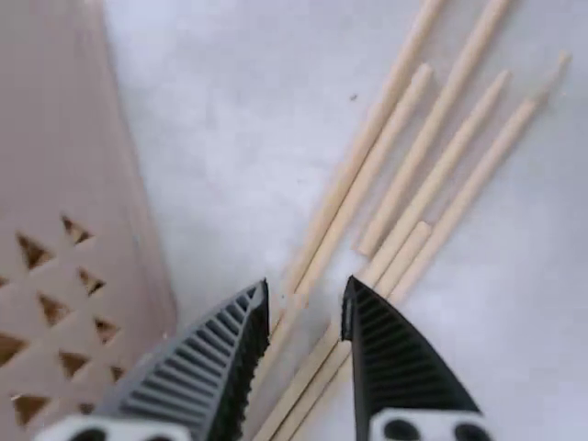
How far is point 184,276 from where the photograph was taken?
0.18 meters

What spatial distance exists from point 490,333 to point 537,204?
0.181 ft

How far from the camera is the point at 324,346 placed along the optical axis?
183mm

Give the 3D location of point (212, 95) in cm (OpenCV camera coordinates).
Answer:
(-2.6, -4.4, 15.3)

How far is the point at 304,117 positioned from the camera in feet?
0.50

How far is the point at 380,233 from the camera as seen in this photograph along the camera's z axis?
0.16 metres

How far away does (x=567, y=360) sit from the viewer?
0.17 meters

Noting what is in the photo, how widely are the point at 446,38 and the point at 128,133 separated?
0.12m

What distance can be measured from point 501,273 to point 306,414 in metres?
0.11

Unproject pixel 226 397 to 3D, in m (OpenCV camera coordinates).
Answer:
(-0.013, 0.039, 0.091)

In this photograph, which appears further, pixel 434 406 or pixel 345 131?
pixel 345 131

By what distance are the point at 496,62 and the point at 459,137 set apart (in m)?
0.03

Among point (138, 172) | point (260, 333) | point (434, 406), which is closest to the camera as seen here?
point (434, 406)

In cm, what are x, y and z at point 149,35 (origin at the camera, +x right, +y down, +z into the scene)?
(-4.7, -6.3, 14.7)

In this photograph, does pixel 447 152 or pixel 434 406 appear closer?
pixel 434 406

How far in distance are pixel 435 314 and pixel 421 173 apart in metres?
0.06

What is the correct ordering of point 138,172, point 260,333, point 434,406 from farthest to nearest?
point 138,172, point 260,333, point 434,406

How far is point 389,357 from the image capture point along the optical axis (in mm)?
95

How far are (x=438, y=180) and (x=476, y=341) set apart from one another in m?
0.07

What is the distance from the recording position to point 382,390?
0.09m

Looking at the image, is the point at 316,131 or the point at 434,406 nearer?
the point at 434,406

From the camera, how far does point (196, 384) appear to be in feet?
0.30

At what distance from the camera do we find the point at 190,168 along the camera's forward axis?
0.16m
